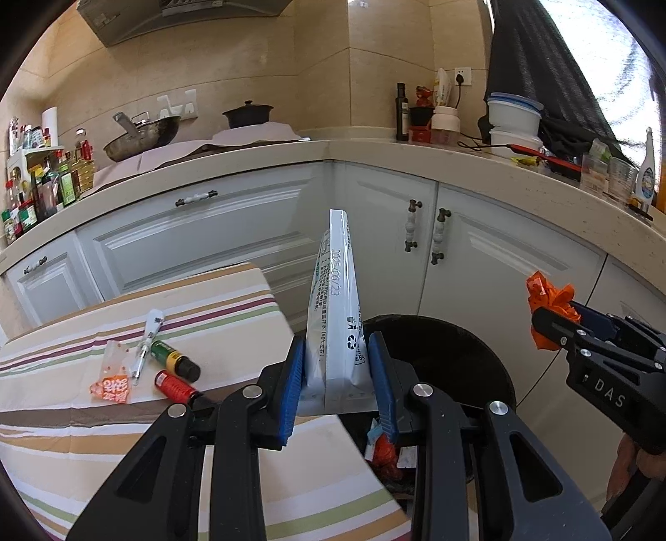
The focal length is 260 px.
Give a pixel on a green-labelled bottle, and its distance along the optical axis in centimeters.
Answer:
(175, 360), 20.8 centimeters

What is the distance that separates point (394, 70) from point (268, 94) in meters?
0.609

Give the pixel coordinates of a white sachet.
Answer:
(148, 337)

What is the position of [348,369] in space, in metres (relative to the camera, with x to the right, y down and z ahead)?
(0.005, 0.038, 0.103)

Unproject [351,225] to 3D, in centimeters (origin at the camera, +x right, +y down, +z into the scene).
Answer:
(4.5, -16.5, 76.4)

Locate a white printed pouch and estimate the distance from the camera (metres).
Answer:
[335,308], 0.114 metres

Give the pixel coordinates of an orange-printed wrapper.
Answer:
(111, 385)

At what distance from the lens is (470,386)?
0.341 m

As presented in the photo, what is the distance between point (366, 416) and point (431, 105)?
1.023 m

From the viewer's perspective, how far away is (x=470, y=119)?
752mm

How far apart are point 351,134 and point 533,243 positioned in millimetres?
694

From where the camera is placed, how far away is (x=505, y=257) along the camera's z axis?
0.363m

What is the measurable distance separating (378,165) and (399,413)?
57.1 centimetres

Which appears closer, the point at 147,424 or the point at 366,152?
the point at 147,424

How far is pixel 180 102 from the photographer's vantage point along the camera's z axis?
0.722 meters

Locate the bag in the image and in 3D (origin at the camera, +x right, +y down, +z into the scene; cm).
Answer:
(550, 300), at (15.3, 1.5, 13.5)

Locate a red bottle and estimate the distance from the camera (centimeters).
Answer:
(175, 387), 18.0 centimeters

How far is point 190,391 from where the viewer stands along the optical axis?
179mm

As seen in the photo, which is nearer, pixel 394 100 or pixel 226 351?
pixel 226 351

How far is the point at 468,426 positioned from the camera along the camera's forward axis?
60mm

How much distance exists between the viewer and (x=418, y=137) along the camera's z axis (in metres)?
0.849

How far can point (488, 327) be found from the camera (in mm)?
430

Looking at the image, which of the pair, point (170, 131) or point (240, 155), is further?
point (170, 131)
